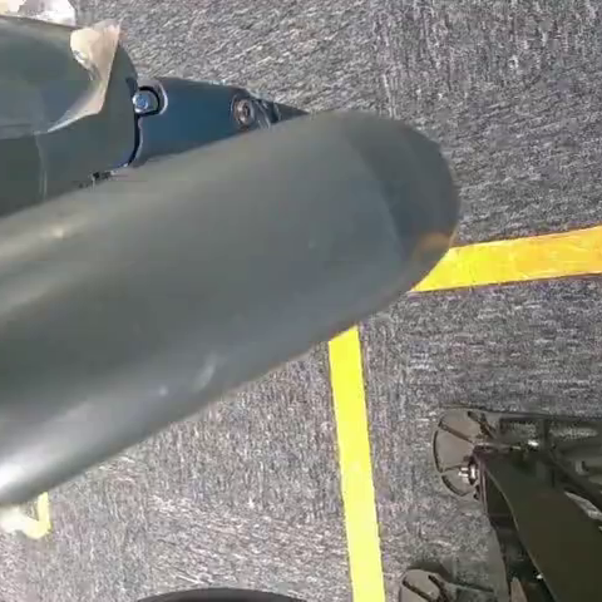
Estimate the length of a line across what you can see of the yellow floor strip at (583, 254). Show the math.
Physical span ≈ 3.7 cm
Opposite edges: (579, 229), (586, 274)
Span in pixels = sqrt((586 - 579)^2 + (274 - 229)^2) = 46 px
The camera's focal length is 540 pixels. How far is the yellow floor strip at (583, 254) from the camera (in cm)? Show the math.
Distance = focal length * physical span / span in pixels = 540 * 3.7 / 46 = 43.4 cm
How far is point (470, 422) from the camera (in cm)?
49.6
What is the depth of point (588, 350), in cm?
44.2
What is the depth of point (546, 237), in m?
0.457
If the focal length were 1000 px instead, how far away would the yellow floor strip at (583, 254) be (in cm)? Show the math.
Distance = focal length * physical span / span in pixels = 1000 * 3.7 / 46 = 80.4 cm
